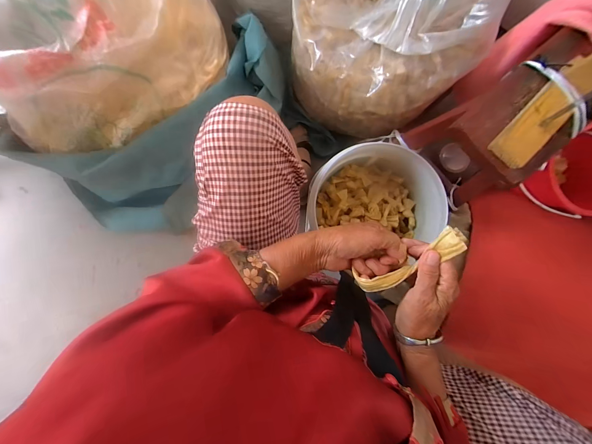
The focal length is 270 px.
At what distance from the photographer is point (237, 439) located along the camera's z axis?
0.535 feet

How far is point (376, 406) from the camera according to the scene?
0.20m

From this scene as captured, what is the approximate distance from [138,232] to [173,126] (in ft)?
1.18

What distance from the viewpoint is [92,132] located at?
51.3 cm

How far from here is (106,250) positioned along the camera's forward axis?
30.75 inches

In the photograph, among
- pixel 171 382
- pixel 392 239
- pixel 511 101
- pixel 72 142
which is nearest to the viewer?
pixel 171 382

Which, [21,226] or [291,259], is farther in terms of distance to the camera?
[21,226]

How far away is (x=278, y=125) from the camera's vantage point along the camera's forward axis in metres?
0.33

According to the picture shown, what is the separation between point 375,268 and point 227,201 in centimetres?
20.4

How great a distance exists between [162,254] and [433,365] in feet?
2.39

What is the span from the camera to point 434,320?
31.3cm

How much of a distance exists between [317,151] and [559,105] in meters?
0.52

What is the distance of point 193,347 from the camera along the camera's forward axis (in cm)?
21.4

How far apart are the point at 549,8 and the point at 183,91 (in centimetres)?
63.0

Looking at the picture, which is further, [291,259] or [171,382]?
[291,259]

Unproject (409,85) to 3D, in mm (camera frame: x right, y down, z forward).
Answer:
(214, -257, 507)

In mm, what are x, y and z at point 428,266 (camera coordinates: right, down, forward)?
(157, 52, 318)

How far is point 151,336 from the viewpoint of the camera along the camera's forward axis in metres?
0.23

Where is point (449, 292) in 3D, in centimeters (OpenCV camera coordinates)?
(17.7, 8.2, 31.2)

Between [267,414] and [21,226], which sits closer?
[267,414]

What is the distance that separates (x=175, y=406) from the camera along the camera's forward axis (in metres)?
0.16

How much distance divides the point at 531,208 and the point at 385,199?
0.40 metres

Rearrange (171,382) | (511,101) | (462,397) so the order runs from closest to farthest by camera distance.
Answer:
(171,382) < (511,101) < (462,397)
